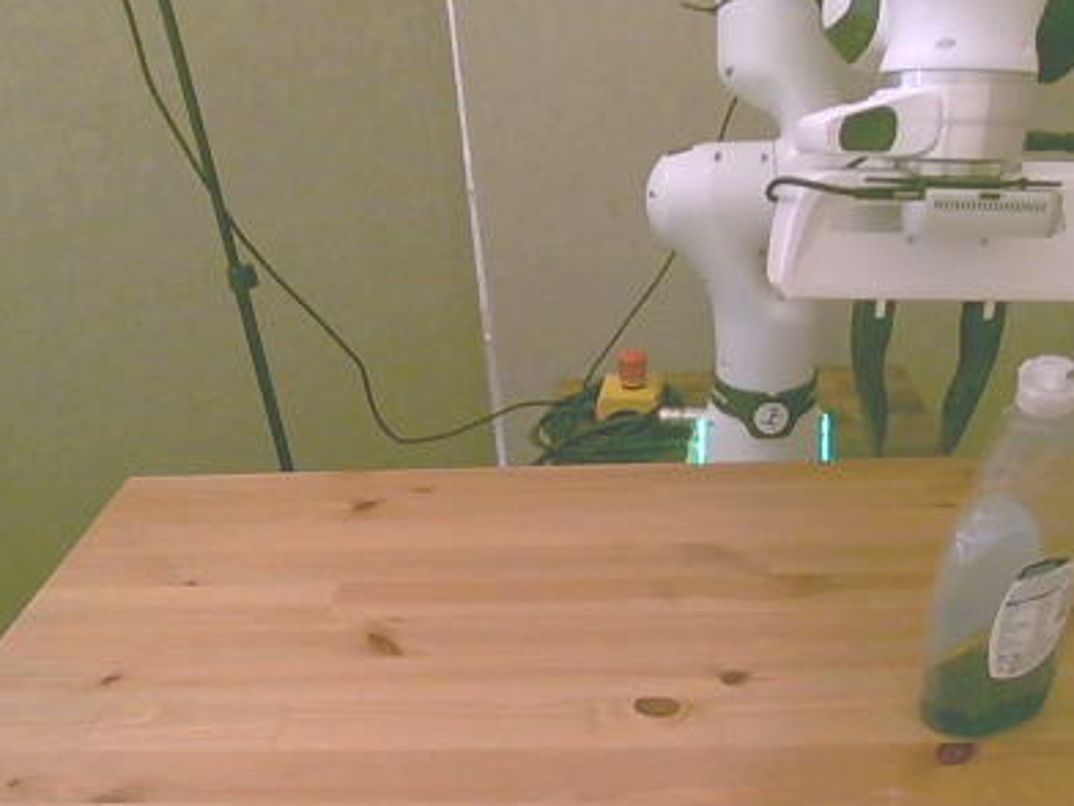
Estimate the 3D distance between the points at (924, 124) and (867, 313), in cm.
11.1
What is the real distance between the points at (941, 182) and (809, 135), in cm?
7.9
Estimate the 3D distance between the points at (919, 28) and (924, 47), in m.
0.011
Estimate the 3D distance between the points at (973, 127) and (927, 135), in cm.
2.4
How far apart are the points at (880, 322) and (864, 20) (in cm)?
17.3
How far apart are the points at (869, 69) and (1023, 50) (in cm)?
12.0
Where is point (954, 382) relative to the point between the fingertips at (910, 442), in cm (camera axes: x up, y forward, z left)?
3.7, -1.1, -2.5
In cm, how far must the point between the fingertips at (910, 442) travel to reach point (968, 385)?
5.0
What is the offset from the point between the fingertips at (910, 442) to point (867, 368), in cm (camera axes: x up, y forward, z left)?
4.3, -3.1, 3.6
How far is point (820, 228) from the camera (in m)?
0.624
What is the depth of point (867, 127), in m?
0.592
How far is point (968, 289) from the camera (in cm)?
64.3
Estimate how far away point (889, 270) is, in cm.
63.5
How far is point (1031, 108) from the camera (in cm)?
59.7
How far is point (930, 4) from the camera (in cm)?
57.5
